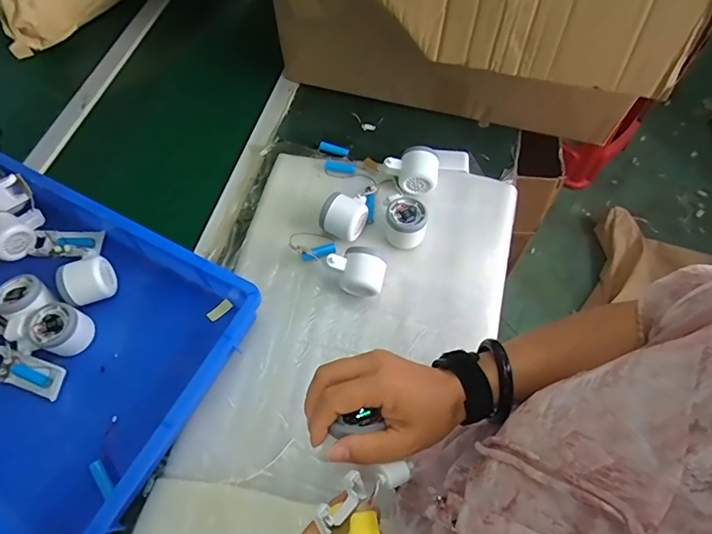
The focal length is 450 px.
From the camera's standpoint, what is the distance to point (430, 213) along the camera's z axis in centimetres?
68.1

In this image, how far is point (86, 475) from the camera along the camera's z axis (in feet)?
1.679

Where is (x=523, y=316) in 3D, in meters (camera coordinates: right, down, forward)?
(0.504, 0.150, 1.351)

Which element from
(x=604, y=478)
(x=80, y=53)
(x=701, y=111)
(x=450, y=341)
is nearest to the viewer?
(x=604, y=478)

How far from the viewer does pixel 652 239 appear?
141.5 centimetres

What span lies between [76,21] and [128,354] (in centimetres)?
68.7

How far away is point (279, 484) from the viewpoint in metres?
0.521

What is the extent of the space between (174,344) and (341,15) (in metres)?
0.523

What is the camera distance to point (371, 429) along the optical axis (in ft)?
1.106

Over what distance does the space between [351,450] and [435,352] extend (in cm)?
29.9

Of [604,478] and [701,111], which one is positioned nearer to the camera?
[604,478]

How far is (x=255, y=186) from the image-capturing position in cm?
70.8

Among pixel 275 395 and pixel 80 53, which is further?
pixel 80 53

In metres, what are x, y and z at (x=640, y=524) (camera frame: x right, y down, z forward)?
(0.135, 0.122, 0.213)

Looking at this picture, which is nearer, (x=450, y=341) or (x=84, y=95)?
(x=450, y=341)

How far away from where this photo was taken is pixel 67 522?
48.9 cm

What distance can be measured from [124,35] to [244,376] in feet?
2.470

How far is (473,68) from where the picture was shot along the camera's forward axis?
601mm

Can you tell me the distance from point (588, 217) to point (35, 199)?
152.1 cm

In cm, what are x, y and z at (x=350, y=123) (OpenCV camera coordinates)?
(-0.9, -24.8, 77.9)

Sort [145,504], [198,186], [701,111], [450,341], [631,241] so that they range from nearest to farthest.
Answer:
[145,504] < [450,341] < [198,186] < [631,241] < [701,111]

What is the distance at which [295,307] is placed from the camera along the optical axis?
2.032 ft

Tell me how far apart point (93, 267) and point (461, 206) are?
1.712 ft
